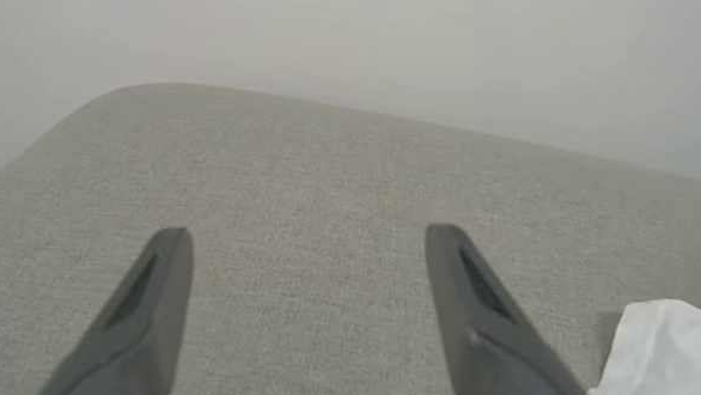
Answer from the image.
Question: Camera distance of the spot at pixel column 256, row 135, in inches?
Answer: 16.9 in.

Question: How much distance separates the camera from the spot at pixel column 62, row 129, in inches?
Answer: 16.3 in.

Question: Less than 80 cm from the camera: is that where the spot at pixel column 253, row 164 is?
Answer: Yes.

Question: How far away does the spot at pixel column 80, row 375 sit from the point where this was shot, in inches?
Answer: 2.8 in.

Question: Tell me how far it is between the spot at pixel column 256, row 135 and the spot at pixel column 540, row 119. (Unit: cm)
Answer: 36.0 cm.

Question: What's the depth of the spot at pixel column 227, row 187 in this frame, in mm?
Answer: 372 mm.

